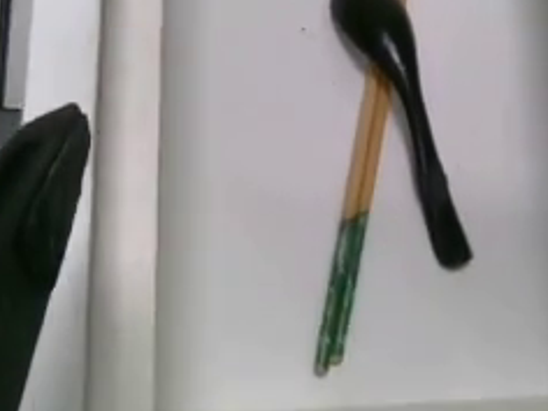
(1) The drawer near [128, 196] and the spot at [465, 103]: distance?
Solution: 243 mm
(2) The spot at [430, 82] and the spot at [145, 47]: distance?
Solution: 215 mm
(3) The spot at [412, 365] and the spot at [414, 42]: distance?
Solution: 169 mm
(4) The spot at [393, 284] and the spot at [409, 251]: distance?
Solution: 20 mm
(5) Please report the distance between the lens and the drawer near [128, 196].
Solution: 230 mm
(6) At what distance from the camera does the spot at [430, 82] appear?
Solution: 411 mm
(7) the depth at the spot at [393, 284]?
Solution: 383 mm
